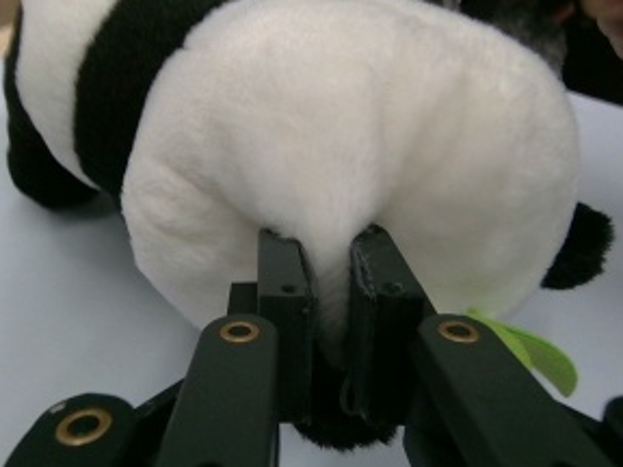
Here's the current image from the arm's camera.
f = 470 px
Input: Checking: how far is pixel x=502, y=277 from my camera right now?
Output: around 126 mm
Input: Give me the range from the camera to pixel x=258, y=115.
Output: around 90 mm
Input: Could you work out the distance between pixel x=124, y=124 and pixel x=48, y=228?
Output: around 107 mm
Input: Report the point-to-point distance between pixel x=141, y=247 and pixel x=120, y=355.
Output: around 96 mm
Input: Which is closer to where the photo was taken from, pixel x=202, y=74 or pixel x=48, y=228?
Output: pixel x=202, y=74
